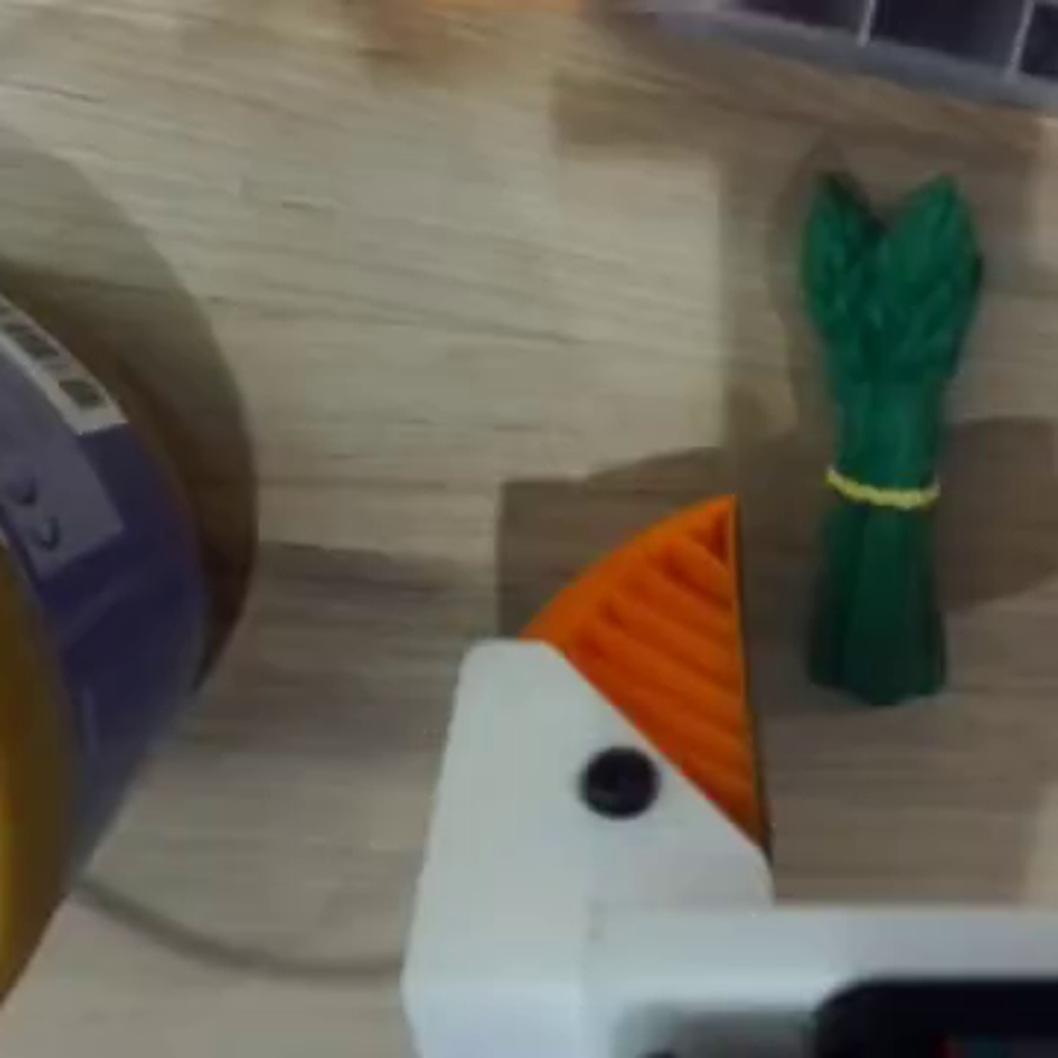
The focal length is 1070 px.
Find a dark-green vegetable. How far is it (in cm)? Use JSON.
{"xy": [886, 474], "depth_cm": 18.7}
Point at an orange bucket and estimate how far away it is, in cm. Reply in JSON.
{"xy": [10, 501], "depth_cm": 12.4}
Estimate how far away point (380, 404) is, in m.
0.191
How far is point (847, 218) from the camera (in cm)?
18.1
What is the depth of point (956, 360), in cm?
18.5
